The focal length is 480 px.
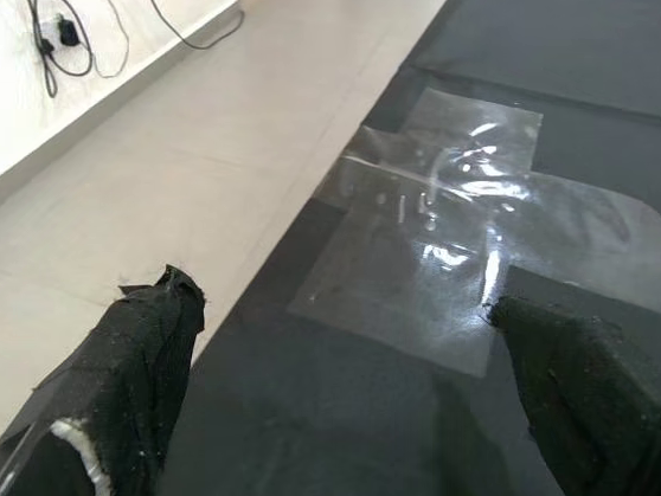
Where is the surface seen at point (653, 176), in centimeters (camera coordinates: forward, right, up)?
(23.9, 16.0, 3.5)

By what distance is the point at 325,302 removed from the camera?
17.2 centimetres

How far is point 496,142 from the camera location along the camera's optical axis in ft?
0.837

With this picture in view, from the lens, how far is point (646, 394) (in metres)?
0.064

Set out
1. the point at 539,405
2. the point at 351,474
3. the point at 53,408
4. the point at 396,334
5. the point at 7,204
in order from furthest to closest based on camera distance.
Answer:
the point at 7,204 → the point at 396,334 → the point at 351,474 → the point at 539,405 → the point at 53,408

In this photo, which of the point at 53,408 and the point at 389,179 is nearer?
the point at 53,408

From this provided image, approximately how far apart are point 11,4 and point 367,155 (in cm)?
105.1

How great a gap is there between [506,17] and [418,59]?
11.4 cm

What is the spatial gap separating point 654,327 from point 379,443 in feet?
0.364

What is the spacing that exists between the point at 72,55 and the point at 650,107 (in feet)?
3.971

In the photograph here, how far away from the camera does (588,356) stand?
0.074 meters

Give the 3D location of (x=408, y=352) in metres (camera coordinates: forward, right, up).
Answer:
(0.160, 0.026, -0.034)

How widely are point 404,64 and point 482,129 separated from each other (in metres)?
0.083

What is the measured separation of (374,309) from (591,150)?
0.164m

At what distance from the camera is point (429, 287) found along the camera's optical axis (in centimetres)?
18.0

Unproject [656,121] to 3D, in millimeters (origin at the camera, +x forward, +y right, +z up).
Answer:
(279, 189, 73)

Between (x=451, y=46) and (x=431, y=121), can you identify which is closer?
(x=431, y=121)

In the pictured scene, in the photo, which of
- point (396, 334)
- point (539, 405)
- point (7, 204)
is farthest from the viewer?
point (7, 204)

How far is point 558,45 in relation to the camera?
1.138 ft

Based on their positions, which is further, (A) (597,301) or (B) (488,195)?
(B) (488,195)

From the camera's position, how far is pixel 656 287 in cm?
18.7

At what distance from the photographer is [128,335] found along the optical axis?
2.87 inches

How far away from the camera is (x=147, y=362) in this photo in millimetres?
72
